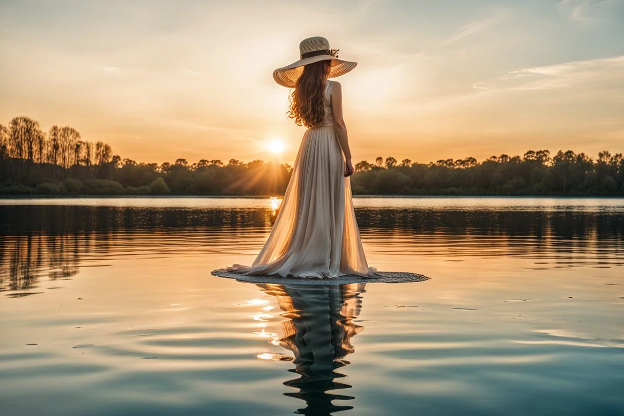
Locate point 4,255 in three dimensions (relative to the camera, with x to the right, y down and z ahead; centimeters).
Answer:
(-522, 81, 1069)

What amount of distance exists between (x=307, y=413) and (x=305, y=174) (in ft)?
18.8

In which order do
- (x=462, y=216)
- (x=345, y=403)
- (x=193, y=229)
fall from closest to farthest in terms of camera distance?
(x=345, y=403), (x=193, y=229), (x=462, y=216)

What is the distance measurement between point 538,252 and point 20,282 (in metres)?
8.98

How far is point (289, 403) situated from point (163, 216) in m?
27.0

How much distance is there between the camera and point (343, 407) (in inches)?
113

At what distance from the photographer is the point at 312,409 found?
2860 millimetres

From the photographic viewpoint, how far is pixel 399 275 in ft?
26.6

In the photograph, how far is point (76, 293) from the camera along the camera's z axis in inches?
260

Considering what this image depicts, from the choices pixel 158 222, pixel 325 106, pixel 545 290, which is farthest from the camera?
pixel 158 222

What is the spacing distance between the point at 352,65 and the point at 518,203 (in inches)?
2403

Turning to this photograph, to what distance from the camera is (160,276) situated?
26.5 ft

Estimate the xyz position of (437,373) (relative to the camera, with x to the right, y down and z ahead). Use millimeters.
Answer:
(693, 916, 3476)

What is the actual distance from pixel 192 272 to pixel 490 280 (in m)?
3.89

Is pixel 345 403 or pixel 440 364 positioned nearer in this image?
pixel 345 403

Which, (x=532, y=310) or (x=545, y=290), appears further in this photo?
(x=545, y=290)

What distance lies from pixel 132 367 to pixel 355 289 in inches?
142

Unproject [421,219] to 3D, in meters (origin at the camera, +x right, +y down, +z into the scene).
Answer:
(4.68, 0.48, 26.77)

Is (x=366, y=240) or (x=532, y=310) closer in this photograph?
(x=532, y=310)

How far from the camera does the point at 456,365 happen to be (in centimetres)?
366

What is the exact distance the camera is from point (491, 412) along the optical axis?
9.42 feet

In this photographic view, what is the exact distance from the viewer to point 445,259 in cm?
1055

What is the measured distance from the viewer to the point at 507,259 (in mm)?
10520
